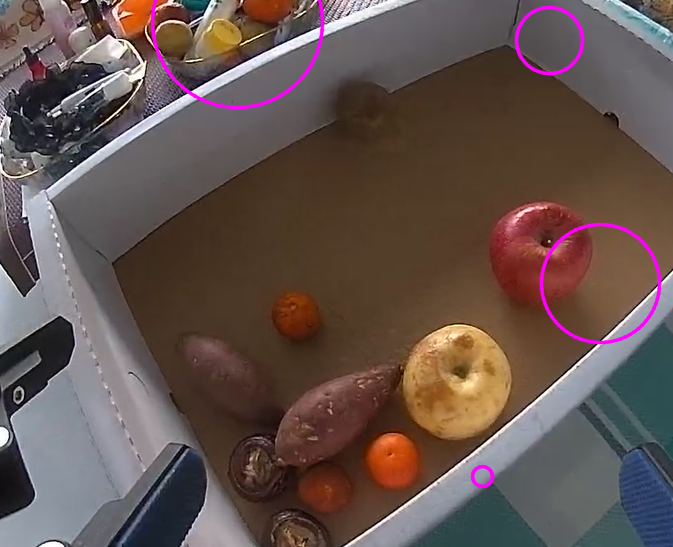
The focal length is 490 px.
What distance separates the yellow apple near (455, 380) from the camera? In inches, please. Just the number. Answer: 10.2
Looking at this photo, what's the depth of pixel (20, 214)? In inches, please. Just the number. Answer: 22.0
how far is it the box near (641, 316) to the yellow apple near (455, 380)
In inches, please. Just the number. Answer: 4.2
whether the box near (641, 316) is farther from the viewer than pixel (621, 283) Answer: No
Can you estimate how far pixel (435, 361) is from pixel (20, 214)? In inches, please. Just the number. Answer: 22.8
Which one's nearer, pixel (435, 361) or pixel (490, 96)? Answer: pixel (435, 361)
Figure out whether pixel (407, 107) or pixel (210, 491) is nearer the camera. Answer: pixel (210, 491)
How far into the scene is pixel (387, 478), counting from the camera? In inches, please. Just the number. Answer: 10.5
